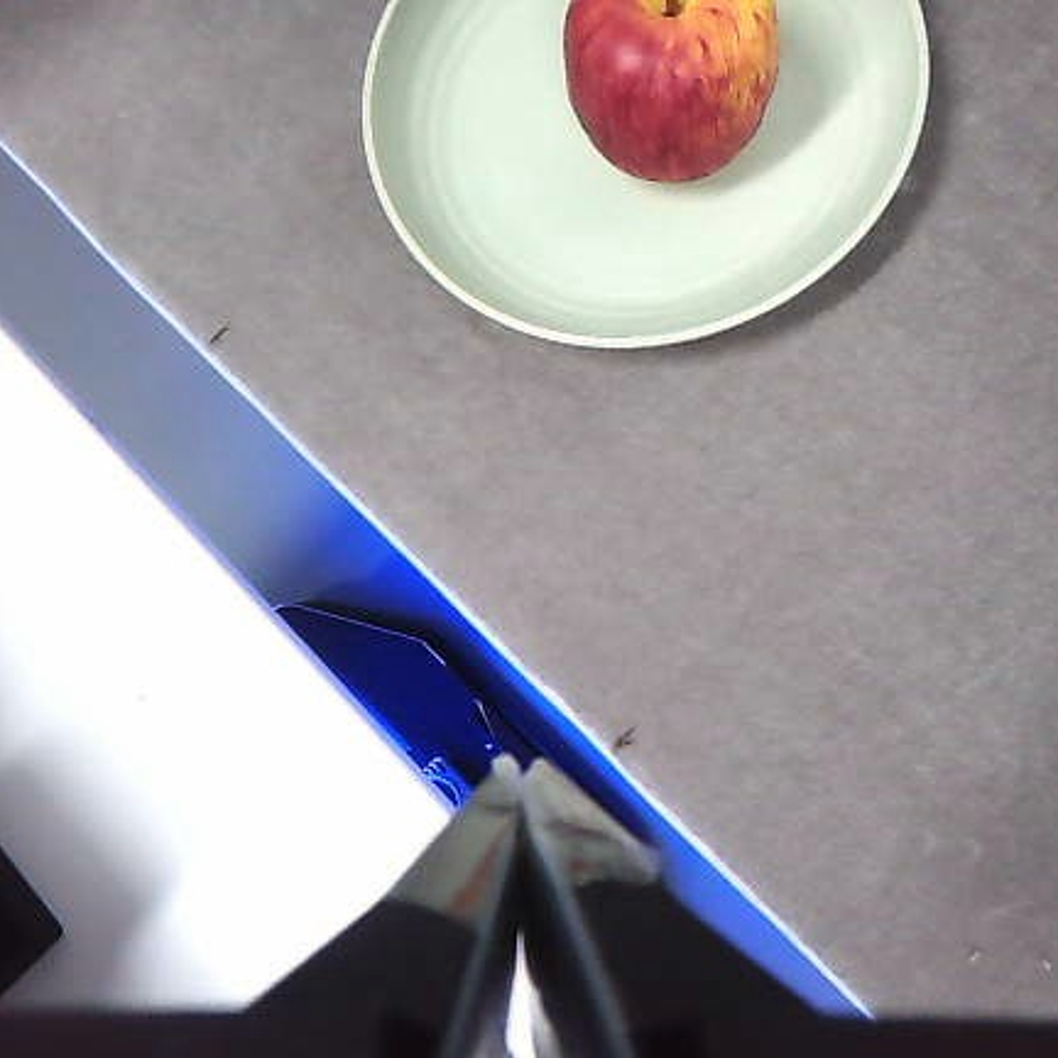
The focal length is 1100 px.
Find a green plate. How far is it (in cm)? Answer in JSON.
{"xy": [571, 251], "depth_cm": 41.3}
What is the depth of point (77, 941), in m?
0.39
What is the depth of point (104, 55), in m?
0.46
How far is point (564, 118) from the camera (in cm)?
42.3
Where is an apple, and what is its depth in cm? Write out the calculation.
Pixel: (669, 79)
Edges: (569, 90), (772, 90)
Size in the image = 772 - 569 = 203 px
Physical size ~ 6.7 cm
Depth = focal length * physical size / size in the image = 1100 * 6.7 / 203 = 36.3 cm
